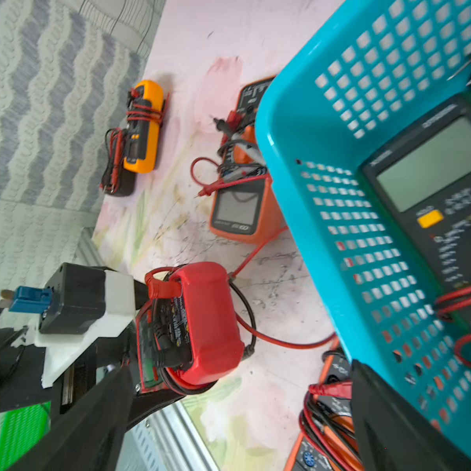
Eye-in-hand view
[request] In your own frame, how far and which ways do you need to move to touch the black multimeter seen at (437, 163) in m? Reply in plain English.
[reply] For the tool tip to get to the black multimeter seen at (437, 163), move it 0.140 meters right, 0.045 meters up and 0.123 meters forward.
[request] Project the fingertip-to-red multimeter seen at (209, 321) vector onto the approach axis: how long is it in m? Reply in plain English.
[reply] Looking down the gripper's axis, the fingertips are behind the red multimeter seen at (209, 321) by 0.073 meters.
[request] teleop check: sideways distance from claw to the red multimeter seen at (209, 321) in m? Reply in plain English.
[reply] The sideways correction needed to align the end effector with the red multimeter seen at (209, 321) is 0.019 meters left.
